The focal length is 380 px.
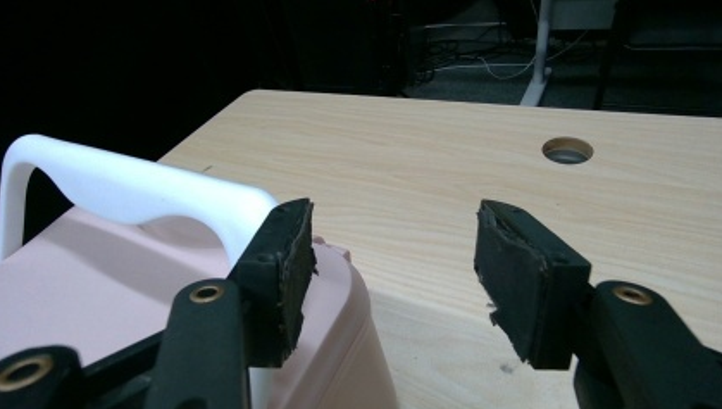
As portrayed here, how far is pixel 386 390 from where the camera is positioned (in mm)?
212

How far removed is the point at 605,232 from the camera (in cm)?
31.9

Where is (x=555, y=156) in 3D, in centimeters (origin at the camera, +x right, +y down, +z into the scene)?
(21.4, -5.3, 40.8)

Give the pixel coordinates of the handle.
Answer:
(126,192)

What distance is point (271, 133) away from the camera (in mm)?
560

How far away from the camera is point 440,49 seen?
2.096 metres

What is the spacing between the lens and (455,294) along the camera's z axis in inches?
12.06

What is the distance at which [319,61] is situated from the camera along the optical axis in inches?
65.10

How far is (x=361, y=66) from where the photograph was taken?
162.7 cm

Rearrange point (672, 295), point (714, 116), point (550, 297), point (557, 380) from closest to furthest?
point (550, 297), point (557, 380), point (672, 295), point (714, 116)

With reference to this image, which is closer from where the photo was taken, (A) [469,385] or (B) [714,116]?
(A) [469,385]

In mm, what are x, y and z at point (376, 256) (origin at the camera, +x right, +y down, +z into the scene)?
(15, 48, 352)

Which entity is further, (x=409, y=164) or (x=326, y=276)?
(x=409, y=164)

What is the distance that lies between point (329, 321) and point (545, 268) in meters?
0.095

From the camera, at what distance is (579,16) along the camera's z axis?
1359 millimetres

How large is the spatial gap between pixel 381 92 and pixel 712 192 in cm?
146.5

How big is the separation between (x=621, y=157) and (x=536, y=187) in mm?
94

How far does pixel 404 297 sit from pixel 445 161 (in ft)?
0.602
